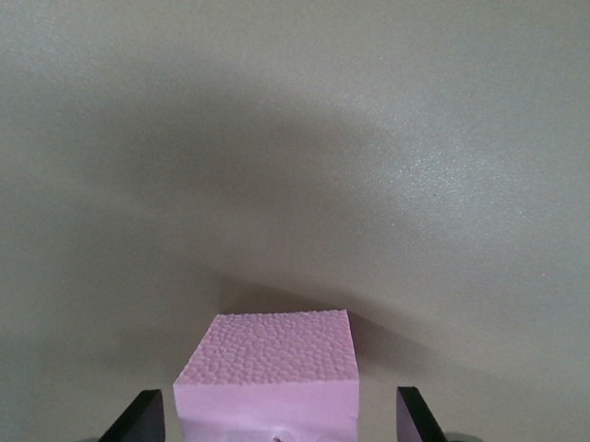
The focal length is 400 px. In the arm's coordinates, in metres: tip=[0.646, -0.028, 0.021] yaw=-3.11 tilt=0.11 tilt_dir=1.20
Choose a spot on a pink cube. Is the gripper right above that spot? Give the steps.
Pink cube: at (269, 404)
Where the gripper would land: (280, 395)
Offset right in the picture ≈ 0.002 m
Offset up in the picture ≈ 0.025 m (measured parallel to the ground, though from here the point appears below the landing spot)
Picture right, in the arm's axes = (cos(yaw), sin(yaw)) = (cos(-3.11), sin(-3.11)) = (-1.000, -0.032)
Picture up, in the arm's axes = (-sin(yaw), cos(yaw)) = (0.032, -1.000)
Move = offset right × picture right + offset up × picture up = 0.002 × (-1.000, -0.032) + 0.025 × (0.032, -1.000) = (-0.001, -0.025) m
Goal = tip + move = (0.646, -0.028) + (-0.001, -0.025) = (0.645, -0.053) m
Distance to move = √((-0.001)² + (-0.025)²) = 0.025 m
Lined up (within 0.02 m)? 0.025 ≥ 0.02, so no
